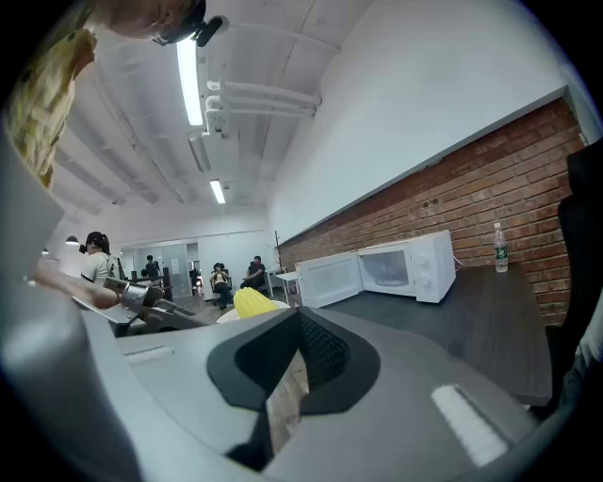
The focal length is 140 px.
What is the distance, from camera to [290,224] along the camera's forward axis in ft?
9.577

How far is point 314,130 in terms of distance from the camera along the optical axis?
1604mm

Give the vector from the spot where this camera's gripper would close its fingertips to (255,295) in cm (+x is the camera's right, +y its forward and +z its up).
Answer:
(-7.0, 11.6, -4.1)

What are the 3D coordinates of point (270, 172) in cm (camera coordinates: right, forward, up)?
(-77.7, 331.3, 164.4)

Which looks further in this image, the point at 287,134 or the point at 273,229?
the point at 273,229

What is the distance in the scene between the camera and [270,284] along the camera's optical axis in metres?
3.901

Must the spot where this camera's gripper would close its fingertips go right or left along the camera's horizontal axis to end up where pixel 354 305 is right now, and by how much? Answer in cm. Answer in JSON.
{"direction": "right", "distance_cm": 25.8}

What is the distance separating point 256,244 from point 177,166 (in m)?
3.085

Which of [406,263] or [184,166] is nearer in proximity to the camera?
[406,263]

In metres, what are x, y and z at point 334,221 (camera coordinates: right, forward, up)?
(0.396, 1.745, 0.215)

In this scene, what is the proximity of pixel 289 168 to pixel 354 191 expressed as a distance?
69.82 inches

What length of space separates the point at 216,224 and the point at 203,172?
226.8 cm

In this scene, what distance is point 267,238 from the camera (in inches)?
180.99

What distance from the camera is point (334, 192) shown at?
145.6cm

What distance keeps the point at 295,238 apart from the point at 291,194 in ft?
3.141

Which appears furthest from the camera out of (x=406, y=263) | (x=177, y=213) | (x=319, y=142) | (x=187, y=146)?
(x=177, y=213)

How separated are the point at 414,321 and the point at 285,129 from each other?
9.301ft

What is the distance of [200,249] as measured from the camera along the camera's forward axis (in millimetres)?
4010

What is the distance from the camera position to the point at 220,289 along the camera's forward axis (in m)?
3.394

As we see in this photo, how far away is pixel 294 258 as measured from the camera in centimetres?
328.1

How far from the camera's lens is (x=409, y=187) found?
0.840m

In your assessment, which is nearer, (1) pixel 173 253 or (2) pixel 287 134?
(2) pixel 287 134

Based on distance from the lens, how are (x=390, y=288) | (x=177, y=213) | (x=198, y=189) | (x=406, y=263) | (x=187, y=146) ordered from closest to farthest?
(x=406, y=263), (x=390, y=288), (x=187, y=146), (x=198, y=189), (x=177, y=213)

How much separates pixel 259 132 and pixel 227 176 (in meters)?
1.196

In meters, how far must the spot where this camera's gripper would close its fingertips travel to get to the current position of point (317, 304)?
0.648

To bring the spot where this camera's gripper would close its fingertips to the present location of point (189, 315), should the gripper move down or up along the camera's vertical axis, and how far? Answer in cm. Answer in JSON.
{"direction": "down", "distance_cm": 4.6}

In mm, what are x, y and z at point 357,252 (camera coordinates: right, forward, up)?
(315, 780, -79)
